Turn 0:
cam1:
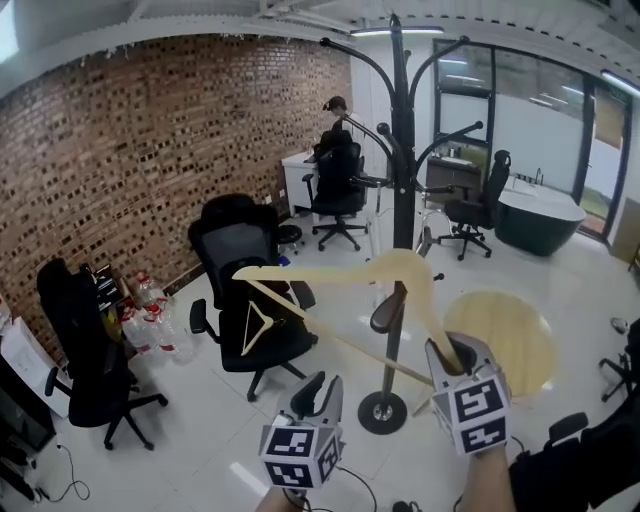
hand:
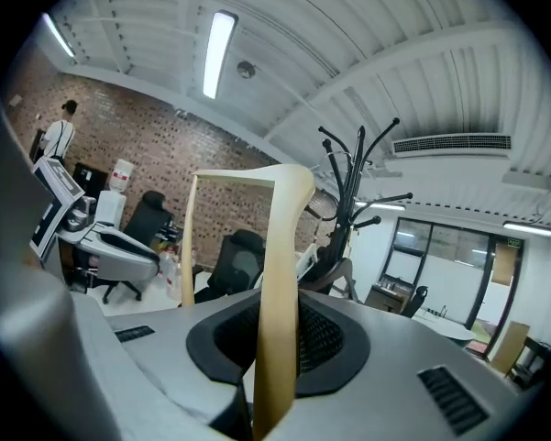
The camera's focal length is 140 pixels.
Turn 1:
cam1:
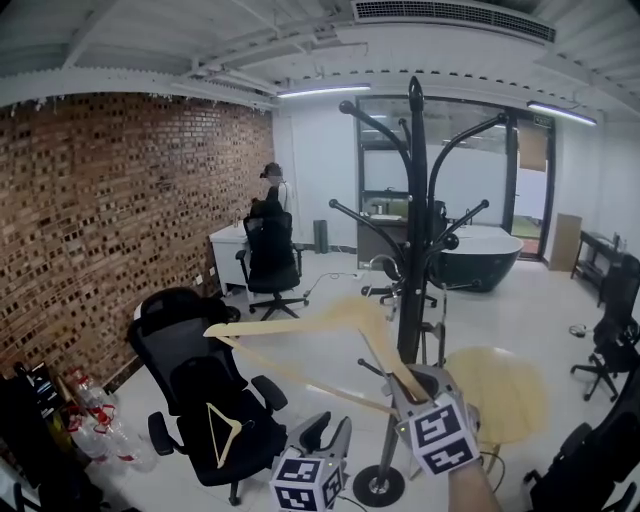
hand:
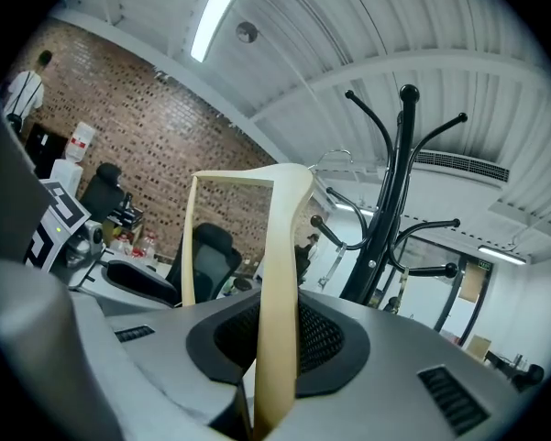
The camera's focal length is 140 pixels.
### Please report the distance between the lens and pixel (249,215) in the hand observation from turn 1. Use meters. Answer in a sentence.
Pixel (249,215) in the hand observation from turn 1 has a depth from the camera of 3.21 m.

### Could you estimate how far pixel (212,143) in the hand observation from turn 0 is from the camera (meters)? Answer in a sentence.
The camera depth at pixel (212,143) in the hand observation from turn 0 is 2.57 m.

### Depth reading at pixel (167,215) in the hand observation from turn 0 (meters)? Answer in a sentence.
The camera is separated from pixel (167,215) in the hand observation from turn 0 by 1.79 m.

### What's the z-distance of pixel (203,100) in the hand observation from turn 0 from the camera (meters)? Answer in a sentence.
The distance between the lens and pixel (203,100) in the hand observation from turn 0 is 2.23 m.

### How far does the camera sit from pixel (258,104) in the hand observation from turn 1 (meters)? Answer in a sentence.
The estimated depth of pixel (258,104) in the hand observation from turn 1 from the camera is 2.28 m.

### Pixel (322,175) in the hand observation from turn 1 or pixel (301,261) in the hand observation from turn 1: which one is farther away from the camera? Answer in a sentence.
Of pixel (322,175) in the hand observation from turn 1 and pixel (301,261) in the hand observation from turn 1, the more distant from the viewpoint is pixel (322,175) in the hand observation from turn 1.

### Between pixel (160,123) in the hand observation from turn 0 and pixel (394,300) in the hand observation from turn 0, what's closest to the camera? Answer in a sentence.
Between pixel (160,123) in the hand observation from turn 0 and pixel (394,300) in the hand observation from turn 0, the one that comes first in depth is pixel (160,123) in the hand observation from turn 0.

